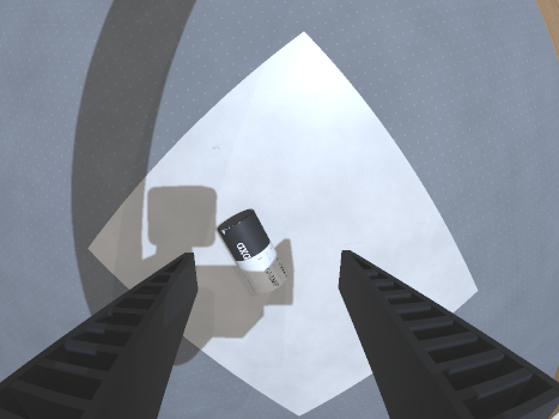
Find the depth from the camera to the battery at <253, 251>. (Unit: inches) 6.9 inches
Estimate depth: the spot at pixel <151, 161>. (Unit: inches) 7.2 inches
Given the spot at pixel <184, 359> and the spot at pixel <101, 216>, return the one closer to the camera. the spot at pixel <101, 216>
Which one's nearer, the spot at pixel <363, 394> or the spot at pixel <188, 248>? the spot at pixel <188, 248>
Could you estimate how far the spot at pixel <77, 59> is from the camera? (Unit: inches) 6.2 inches
